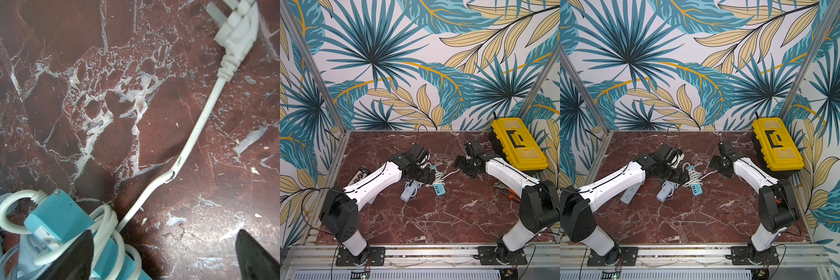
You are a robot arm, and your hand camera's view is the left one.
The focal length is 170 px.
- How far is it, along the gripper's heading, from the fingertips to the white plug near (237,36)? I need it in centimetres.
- 9.5 centimetres
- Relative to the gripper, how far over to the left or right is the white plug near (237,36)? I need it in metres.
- 0.058 metres to the right
